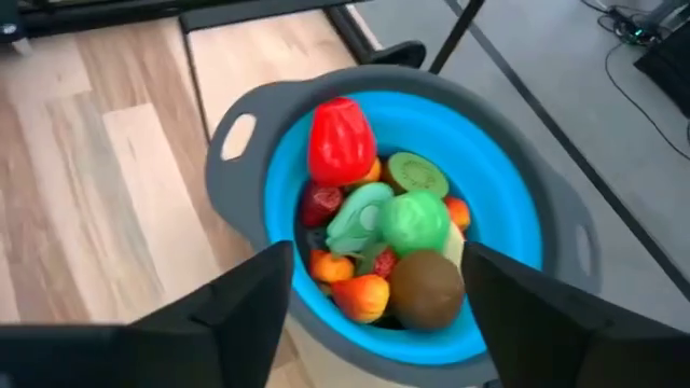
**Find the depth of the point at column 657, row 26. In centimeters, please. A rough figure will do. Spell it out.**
two hundred eleven centimetres

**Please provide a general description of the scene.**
A round container with a blue interior and a grey rim holds a colourful assortment of fruit-like items. It rests near a wood-patterned surface on one side and a grey surface on the other, with black bars and a cable also in view. Two dark gripper fingers extend into the foreground.

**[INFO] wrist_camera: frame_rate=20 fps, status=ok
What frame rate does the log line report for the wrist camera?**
The log line reports a frame rate of 20 fps.

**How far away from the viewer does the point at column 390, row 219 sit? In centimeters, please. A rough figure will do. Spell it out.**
twenty-three centimetres

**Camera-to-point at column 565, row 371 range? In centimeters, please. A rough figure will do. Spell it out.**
six centimetres

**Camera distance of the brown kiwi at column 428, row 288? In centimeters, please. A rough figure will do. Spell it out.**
twenty-one centimetres

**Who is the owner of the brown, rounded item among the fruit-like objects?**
The identity of its owner cannot be determined from the photograph.

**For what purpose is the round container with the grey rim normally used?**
It is normally used to hold items such as food.

